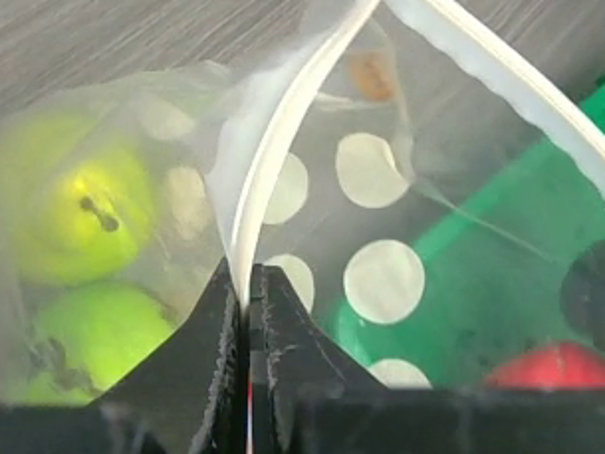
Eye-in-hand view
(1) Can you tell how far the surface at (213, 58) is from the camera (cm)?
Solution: 43.1 cm
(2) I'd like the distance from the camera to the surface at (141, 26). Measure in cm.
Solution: 41.5 cm
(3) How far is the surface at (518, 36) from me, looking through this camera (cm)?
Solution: 54.1 cm
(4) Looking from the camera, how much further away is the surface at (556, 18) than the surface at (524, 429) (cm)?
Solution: 52.9 cm
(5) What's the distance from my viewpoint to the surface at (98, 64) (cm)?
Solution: 39.9 cm
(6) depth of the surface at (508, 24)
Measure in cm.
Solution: 54.1 cm
